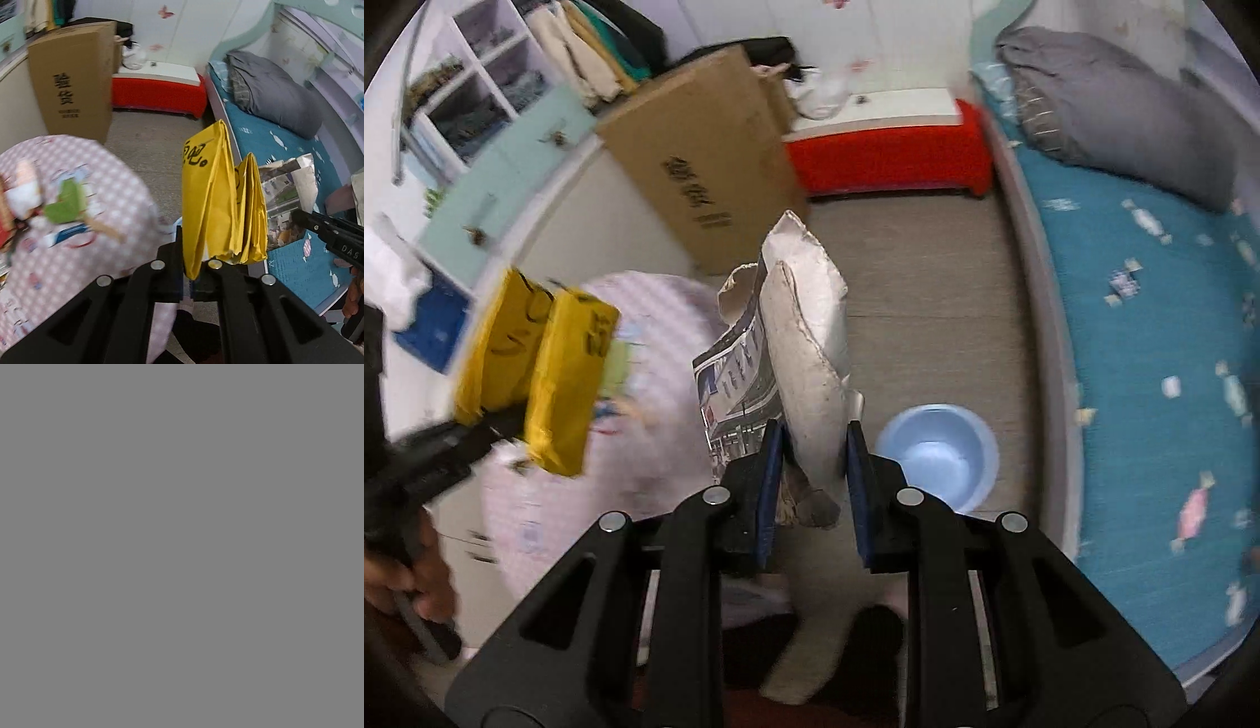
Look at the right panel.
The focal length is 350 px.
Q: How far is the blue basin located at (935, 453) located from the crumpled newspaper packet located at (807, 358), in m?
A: 0.858 meters.
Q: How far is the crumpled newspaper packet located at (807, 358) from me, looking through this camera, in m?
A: 0.099 meters.
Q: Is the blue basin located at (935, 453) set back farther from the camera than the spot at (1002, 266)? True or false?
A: False.
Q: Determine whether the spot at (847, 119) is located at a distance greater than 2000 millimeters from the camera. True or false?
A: False.
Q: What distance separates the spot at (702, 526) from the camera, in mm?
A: 65 millimeters.
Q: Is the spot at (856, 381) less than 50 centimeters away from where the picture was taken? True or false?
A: False.
